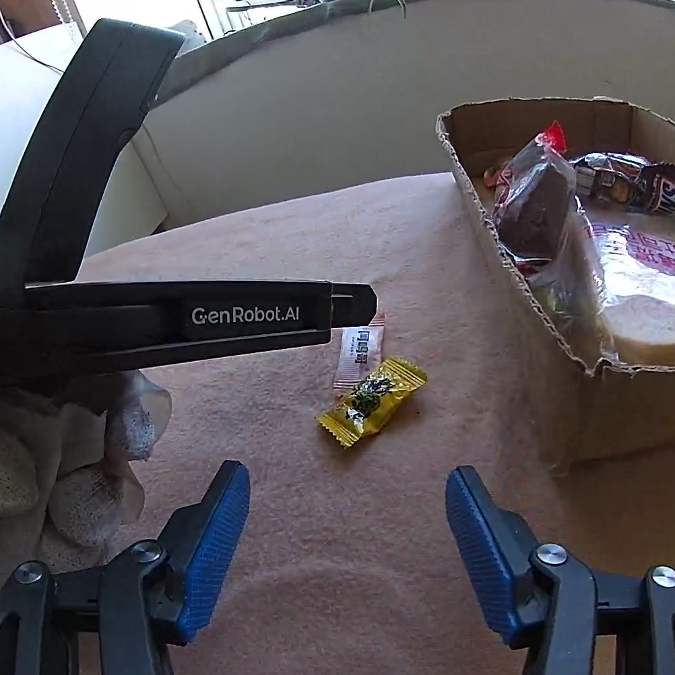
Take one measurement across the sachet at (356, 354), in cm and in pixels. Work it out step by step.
True size ≈ 2.1 cm
Edge pixels: (339, 352), (381, 358)
Apparent size = √((381 − 339)² + (358 − 352)²) = 42 px
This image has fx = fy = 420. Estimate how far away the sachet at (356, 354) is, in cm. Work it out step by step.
Depth = focal length × true size ÷ apparent size = 420 × 2.1 ÷ 42 = 21.0 cm
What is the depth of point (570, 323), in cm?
15.2
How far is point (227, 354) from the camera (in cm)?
10.0
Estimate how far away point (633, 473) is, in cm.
12.4
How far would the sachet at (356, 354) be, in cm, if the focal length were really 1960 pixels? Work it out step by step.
Depth = focal length × true size ÷ apparent size = 1960 × 2.1 ÷ 42 = 98.0 cm
